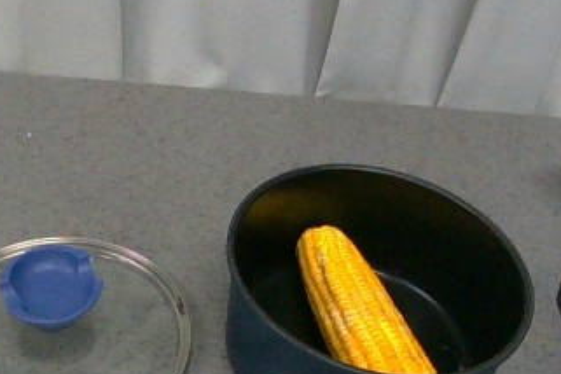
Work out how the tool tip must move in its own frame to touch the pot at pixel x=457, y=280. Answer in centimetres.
It's 15.7 cm right, 23.5 cm down and 26.7 cm forward.
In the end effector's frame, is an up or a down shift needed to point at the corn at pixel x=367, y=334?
You'd move down.
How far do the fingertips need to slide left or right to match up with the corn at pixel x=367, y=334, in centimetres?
Estimate: 8.3 cm right.
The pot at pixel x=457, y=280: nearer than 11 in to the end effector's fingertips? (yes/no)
No.
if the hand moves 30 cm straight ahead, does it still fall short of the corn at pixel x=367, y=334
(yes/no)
No.
